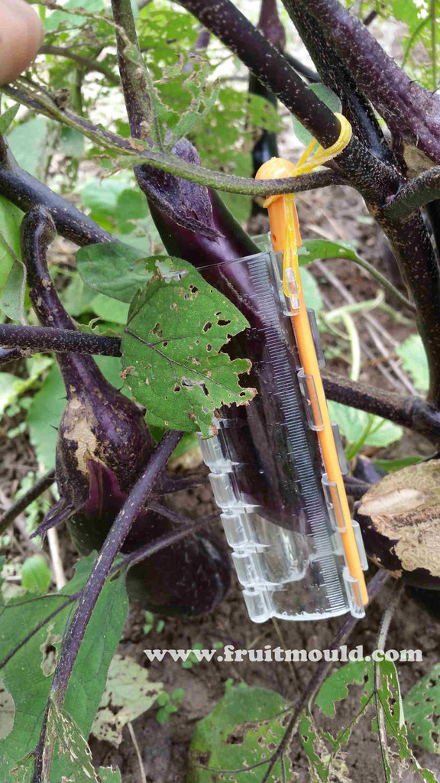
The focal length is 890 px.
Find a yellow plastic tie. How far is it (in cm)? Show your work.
Location: (289, 198)
Endpoints: (283, 290), (335, 113)
Size in pixels = √((335 - 283)² + (290 - 113)²) = 184 px
Real size ≈ 8.1 cm
Distance = focal length · real size / size in pixels = 890 · 8.1 / 184 = 39.2 cm
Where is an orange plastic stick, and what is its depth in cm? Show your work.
Location: (315, 374)
Endpoints: (272, 158), (366, 602)
Size in pixels = √((366 - 272)² + (602 - 158)²) = 454 px
Real size ≈ 21.9 cm
Distance = focal length · real size / size in pixels = 890 · 21.9 / 454 = 42.9 cm
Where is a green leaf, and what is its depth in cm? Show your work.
Location: (182, 348)
Endpoints: (169, 258), (192, 430)
Size in pixels = √((192 - 169)² + (430 - 258)²) = 174 px
Real size ≈ 8.3 cm
Distance = focal length · real size / size in pixels = 890 · 8.3 / 174 = 42.5 cm
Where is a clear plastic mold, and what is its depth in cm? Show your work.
Location: (277, 467)
Endpoints: (252, 258), (296, 618)
Size in pixels = √((296 - 252)² + (618 - 258)²) = 363 px
Real size ≈ 18.6 cm
Distance = focal length · real size / size in pixels = 890 · 18.6 / 363 = 45.6 cm
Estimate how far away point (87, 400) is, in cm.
46.4
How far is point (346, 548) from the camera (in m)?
0.451
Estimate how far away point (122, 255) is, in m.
0.492
